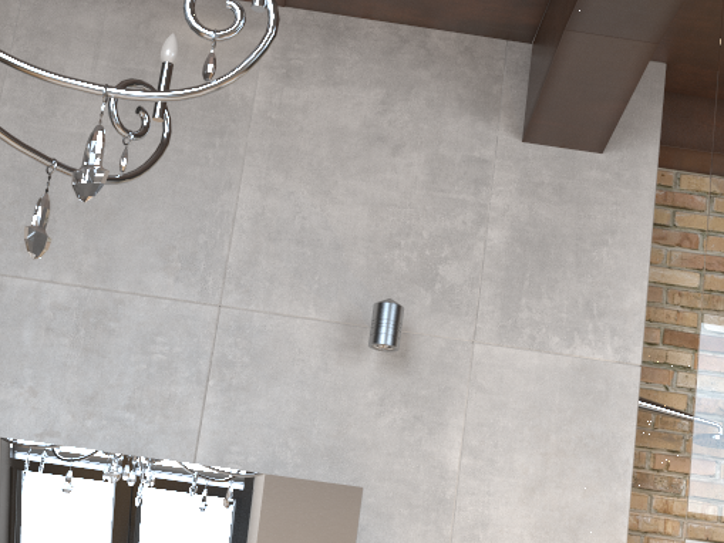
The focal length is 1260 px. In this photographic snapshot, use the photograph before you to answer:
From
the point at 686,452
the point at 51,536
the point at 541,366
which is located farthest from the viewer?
the point at 686,452

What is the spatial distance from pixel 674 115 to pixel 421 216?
3.68 ft

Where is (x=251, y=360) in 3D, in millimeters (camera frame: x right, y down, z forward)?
(-371, 298, 4203)

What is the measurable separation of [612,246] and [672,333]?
571mm

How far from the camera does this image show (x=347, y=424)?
4160 millimetres

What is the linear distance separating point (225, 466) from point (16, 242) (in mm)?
1046

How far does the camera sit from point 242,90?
14.7 ft

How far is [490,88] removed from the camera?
4.54 m

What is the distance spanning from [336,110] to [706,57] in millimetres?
1326

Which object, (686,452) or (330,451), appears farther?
(686,452)

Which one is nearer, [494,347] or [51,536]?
[51,536]

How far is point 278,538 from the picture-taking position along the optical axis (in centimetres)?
403

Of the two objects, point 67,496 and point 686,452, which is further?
point 686,452

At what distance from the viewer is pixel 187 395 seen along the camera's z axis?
4.16 meters

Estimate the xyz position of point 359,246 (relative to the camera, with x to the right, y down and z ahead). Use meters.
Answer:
(-0.01, -0.08, 4.34)

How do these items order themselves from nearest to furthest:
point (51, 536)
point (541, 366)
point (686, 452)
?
1. point (51, 536)
2. point (541, 366)
3. point (686, 452)

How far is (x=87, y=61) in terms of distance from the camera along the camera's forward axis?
4.48m

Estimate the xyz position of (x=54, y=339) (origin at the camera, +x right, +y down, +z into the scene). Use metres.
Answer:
(-1.02, 0.23, 4.19)

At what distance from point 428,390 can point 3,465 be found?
1411mm

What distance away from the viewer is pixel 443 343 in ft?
14.0

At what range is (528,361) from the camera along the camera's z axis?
4.26 metres

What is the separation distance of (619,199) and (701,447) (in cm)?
116

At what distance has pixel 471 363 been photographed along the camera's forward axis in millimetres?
4246
